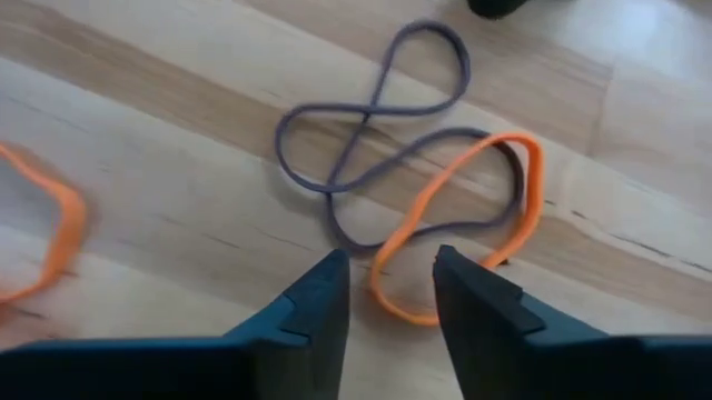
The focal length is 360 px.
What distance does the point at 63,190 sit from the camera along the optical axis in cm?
10.2

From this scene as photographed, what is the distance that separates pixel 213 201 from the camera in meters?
0.110

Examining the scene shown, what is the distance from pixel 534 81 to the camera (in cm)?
13.1

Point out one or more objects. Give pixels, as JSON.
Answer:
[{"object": "orange band", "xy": [462, 216]}, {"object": "dark twisted band", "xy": [384, 166]}]

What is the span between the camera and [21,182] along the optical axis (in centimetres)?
10.1

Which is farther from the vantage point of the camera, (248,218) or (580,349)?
(248,218)

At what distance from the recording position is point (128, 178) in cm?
10.6

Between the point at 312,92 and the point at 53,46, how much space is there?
0.249 ft

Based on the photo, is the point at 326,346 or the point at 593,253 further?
the point at 593,253

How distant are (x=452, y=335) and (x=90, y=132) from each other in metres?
0.116

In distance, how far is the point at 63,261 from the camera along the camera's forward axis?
10.1cm

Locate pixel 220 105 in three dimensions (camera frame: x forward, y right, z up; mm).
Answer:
(112, -44, 30)

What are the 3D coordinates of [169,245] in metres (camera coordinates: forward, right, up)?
(0.107, -0.057, -0.013)

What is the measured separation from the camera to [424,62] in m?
0.124

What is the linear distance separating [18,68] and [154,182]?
50 mm

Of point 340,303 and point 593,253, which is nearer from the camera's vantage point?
point 340,303

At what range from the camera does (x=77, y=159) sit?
0.342ft

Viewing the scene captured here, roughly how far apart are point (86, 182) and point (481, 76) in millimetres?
130
